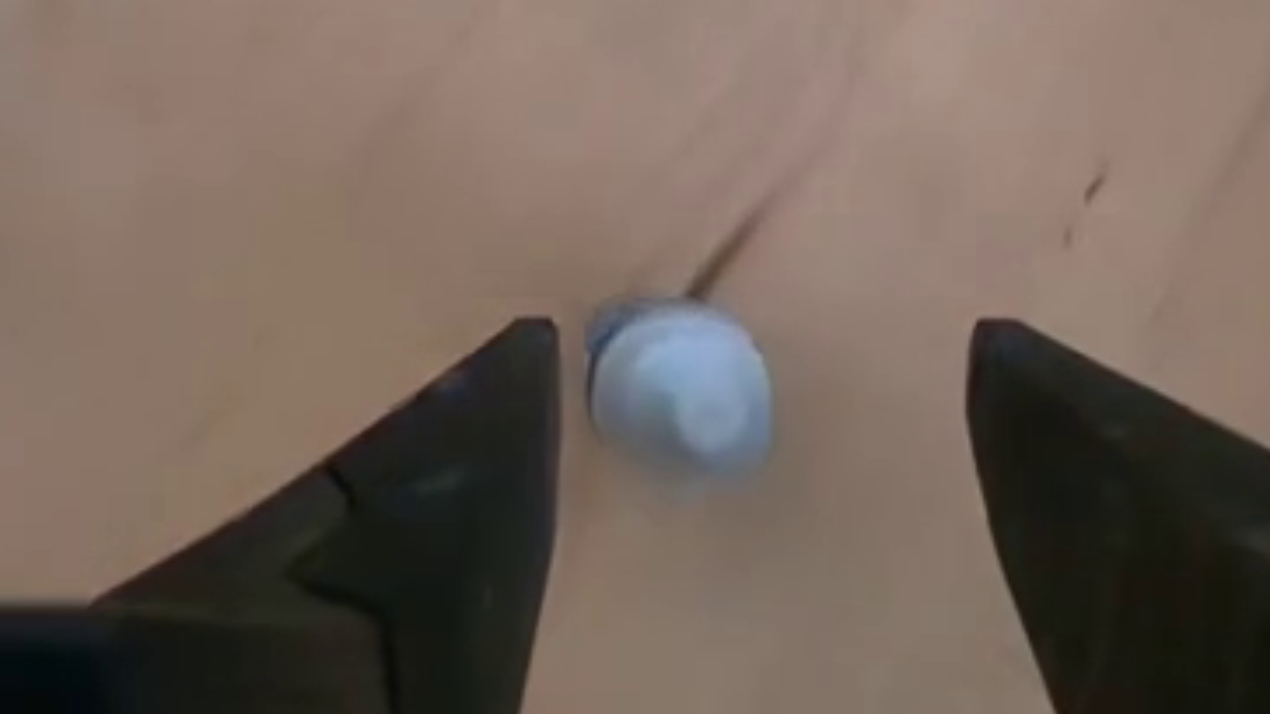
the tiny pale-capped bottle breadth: 2.0 cm.
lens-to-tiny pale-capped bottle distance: 11.8 cm.
